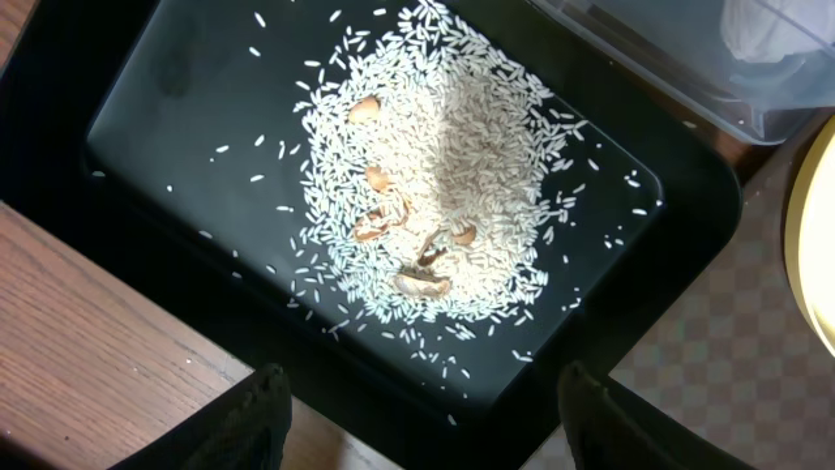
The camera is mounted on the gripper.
Say whether the arm needs to shift left or right to align with the black tray at [114, 216].
a: right
b: left
b
how far do I still have to push forward to be even with the black tray at [114, 216]
a: 198 millimeters
b: 117 millimeters
c: 333 millimeters
b
